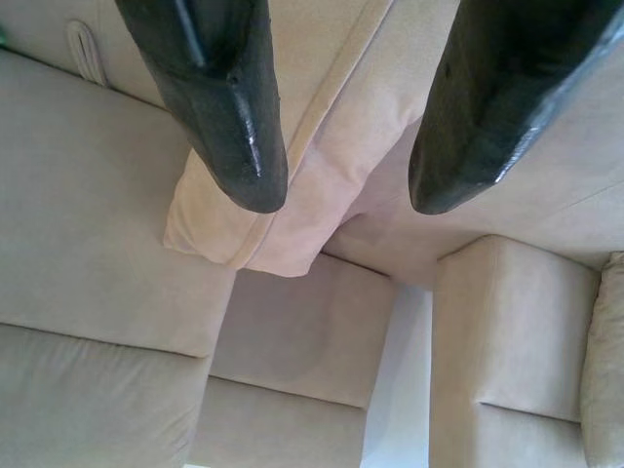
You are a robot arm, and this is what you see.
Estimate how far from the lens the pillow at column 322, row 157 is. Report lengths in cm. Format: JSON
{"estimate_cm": 49.4}
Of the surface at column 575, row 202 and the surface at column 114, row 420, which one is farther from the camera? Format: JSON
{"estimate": "surface at column 575, row 202"}
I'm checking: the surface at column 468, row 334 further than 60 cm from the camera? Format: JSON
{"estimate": true}
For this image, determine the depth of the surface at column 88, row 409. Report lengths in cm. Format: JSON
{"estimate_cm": 59.3}
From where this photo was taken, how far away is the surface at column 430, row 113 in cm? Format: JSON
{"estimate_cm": 8.6}
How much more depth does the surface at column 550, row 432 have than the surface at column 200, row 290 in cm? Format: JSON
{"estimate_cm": 25.6}
